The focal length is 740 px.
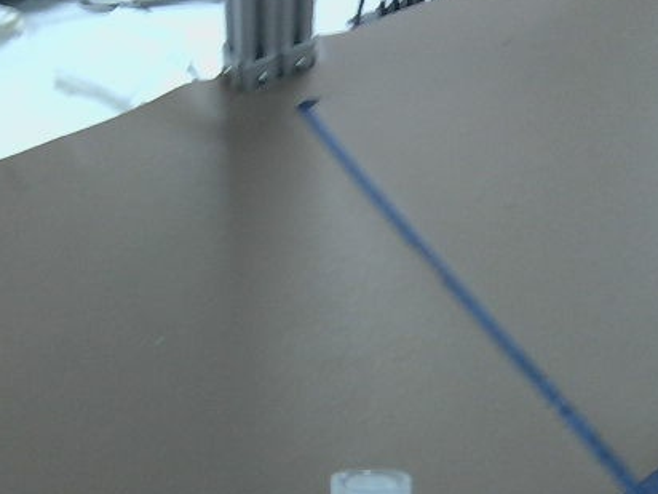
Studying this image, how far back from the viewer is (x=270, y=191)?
18.61 inches

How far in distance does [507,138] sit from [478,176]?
0.139 feet

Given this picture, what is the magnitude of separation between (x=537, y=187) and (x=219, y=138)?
0.211m

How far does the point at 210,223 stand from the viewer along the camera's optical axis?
45.6cm

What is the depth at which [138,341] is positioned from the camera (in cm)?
40.6

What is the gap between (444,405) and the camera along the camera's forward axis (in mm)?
392

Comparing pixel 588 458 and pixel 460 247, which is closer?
pixel 588 458

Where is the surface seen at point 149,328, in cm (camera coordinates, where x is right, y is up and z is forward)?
(-10.0, -4.5, 41.1)

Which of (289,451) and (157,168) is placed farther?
(157,168)

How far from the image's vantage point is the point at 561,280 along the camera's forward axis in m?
0.443

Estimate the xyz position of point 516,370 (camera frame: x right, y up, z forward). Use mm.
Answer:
(103, -67, 406)

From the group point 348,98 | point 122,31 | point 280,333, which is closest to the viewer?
point 280,333

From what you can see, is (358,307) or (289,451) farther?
(358,307)

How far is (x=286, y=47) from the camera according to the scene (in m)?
0.536

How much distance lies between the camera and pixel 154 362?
39.9 centimetres

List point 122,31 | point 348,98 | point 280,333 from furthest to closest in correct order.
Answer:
point 122,31
point 348,98
point 280,333

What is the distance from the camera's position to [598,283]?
44.2 centimetres

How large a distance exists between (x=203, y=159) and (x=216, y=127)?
0.098 ft

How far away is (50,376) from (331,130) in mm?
240

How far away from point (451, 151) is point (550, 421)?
0.637ft

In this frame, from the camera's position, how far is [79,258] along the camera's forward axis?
43.6 cm

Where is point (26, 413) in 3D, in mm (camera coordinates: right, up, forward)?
(-156, -86, 379)

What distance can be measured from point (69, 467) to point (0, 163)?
0.703ft
